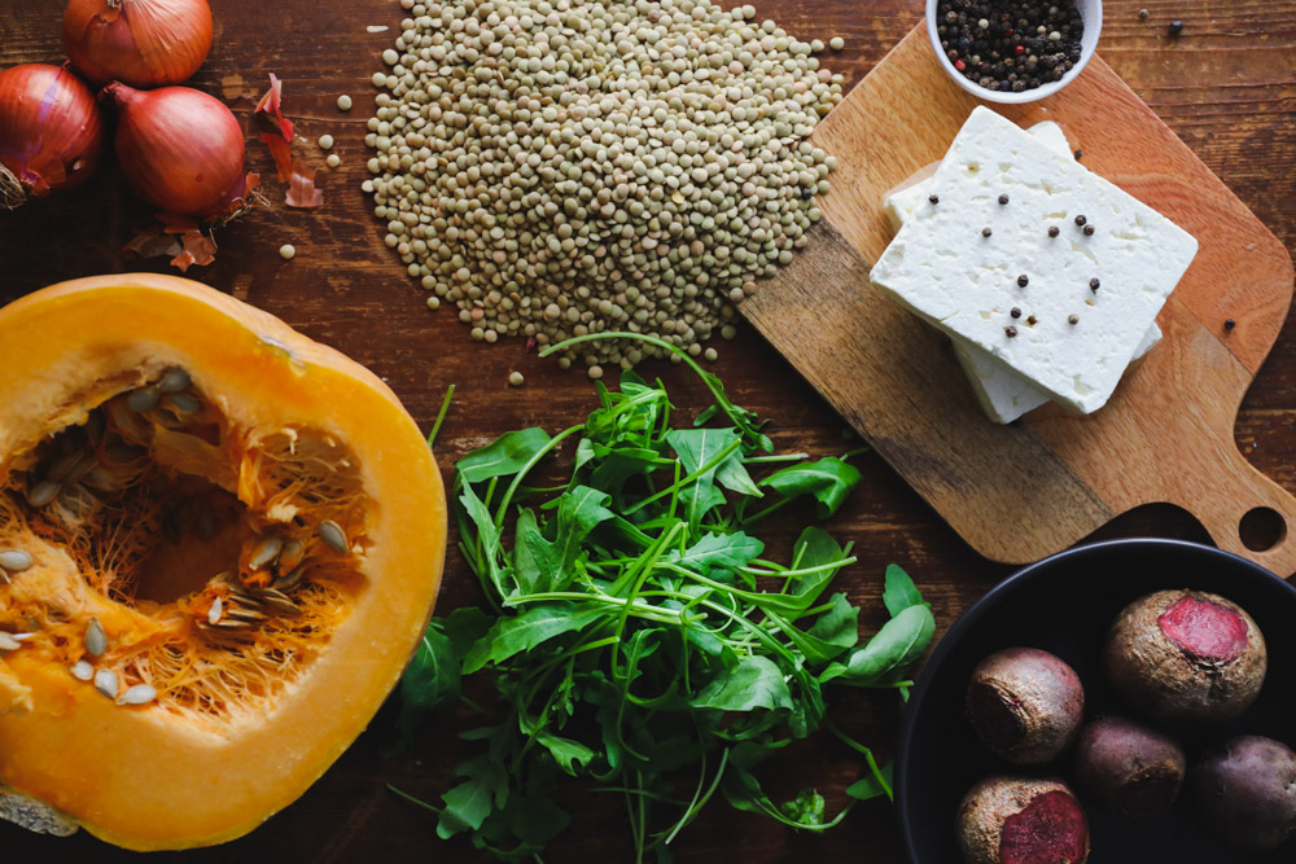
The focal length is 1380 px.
Guess how far the dark red beetroot @ 1186,657 is from the lens. Tell me briefly.
Measured from the camera, the dark red beetroot @ 1186,657 is 21.7 inches away.

From this photo, how wide is the red onion @ 179,149? Tell me briefly.
Measured across, the red onion @ 179,149 comes to 2.0 inches.

What would you say the width of the block of feta cheese @ 1034,262 is? Tell me briefly.
The real-world width of the block of feta cheese @ 1034,262 is close to 3.4 inches.

